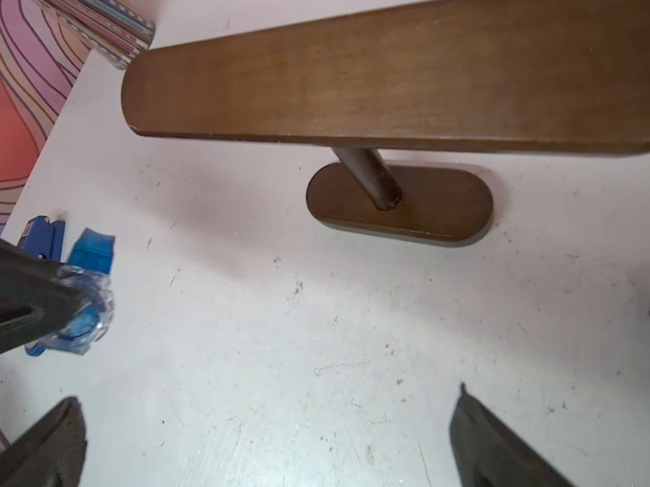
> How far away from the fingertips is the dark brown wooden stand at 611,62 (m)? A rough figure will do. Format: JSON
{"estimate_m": 0.12}
